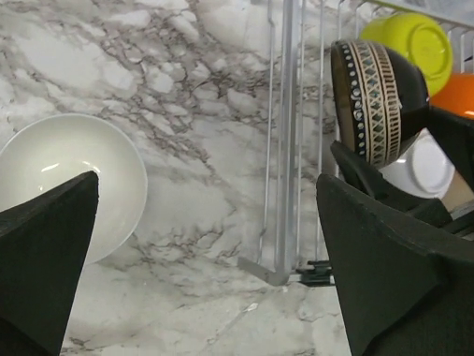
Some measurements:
<question>Does moving the dark brown bowl located at column 380, row 89 to where the glossy orange bowl located at column 470, row 96 is mean moving it farther from the camera or closer to the camera?</question>
<answer>Farther</answer>
<question>In the picture, does the glossy orange bowl located at column 470, row 96 sit to the left or to the right of the jaws of the gripper?</question>
<answer>Right</answer>
<question>Looking at this image, is the dark brown bowl located at column 380, row 89 placed to the right or the left of the glossy orange bowl located at column 470, row 96?</question>
<answer>Left</answer>
<question>In the camera image, which side of the gripper is the small white bowl located at column 423, row 172 on: left or right?</question>
<answer>Right</answer>
<question>In the image, should the glossy orange bowl located at column 470, row 96 move up or down to reach the small white bowl located at column 423, row 172?</question>
<answer>Down</answer>
